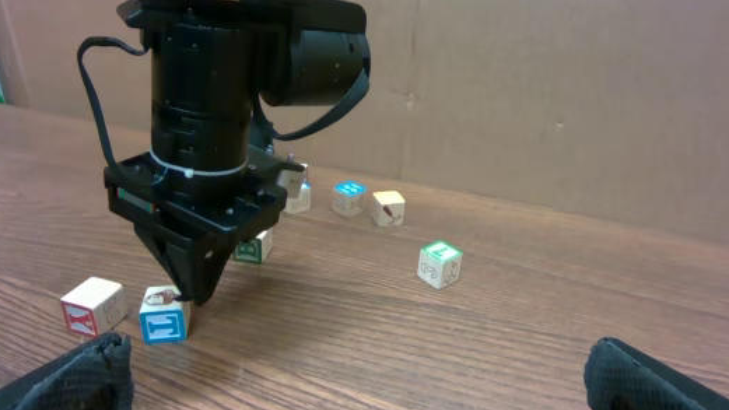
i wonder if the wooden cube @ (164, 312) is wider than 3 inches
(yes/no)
no
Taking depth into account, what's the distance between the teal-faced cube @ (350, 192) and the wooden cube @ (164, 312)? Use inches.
10 inches
